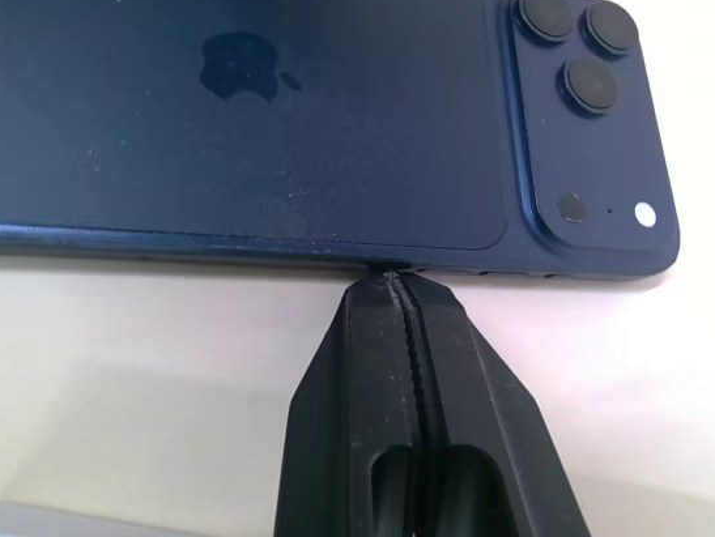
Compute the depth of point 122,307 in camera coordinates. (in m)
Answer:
Around 0.091 m.
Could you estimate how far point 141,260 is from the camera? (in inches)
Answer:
3.6 in, roughly.
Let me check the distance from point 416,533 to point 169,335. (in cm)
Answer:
They're about 5.5 cm apart.
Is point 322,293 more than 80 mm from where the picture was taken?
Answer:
yes
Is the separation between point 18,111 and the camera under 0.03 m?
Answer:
no
